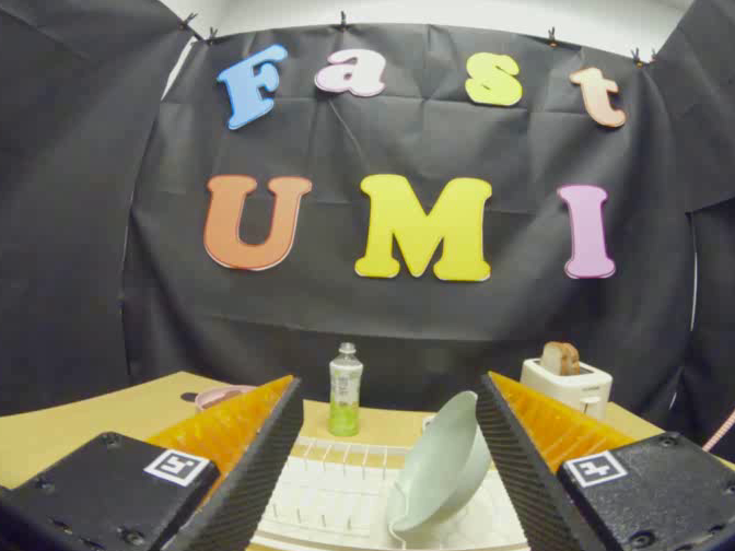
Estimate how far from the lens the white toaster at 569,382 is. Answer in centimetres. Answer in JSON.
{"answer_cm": 50.8}
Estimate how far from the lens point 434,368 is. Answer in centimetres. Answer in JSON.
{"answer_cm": 85.8}
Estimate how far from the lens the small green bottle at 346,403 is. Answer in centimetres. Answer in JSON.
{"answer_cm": 61.0}
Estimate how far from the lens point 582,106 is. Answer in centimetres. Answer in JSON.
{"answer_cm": 86.5}
